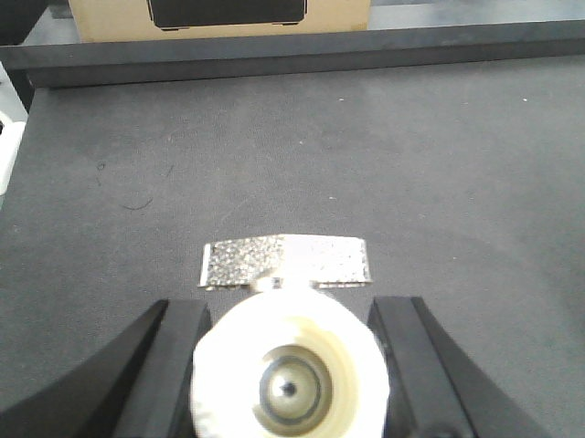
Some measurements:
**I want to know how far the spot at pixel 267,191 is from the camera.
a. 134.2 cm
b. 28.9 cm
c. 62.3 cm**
c. 62.3 cm

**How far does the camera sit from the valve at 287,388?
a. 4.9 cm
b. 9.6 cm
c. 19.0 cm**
b. 9.6 cm

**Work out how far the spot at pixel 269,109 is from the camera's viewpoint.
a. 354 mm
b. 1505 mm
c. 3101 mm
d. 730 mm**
d. 730 mm

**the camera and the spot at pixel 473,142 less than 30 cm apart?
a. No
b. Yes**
a. No

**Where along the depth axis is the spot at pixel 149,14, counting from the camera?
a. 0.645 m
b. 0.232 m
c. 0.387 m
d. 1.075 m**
a. 0.645 m

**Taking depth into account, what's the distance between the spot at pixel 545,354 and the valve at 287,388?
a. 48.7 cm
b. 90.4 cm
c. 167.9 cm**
a. 48.7 cm

